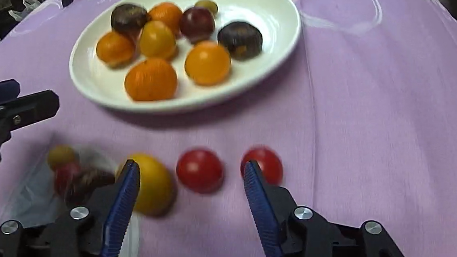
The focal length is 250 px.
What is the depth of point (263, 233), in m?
0.08
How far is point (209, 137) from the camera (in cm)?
19.1
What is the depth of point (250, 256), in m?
0.12
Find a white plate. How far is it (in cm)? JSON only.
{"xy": [257, 3], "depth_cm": 28.8}
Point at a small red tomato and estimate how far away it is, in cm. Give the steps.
Position in the image: (199, 169)
Edges: (176, 171), (223, 171)
Span in pixels = 223 - 176 = 47 px
Actual span ≈ 3.0 cm
Distance from the camera = focal length × actual span / span in pixels = 250 × 3.0 / 47 = 16.0 cm
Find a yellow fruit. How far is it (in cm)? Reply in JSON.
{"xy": [62, 154], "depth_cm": 18.5}
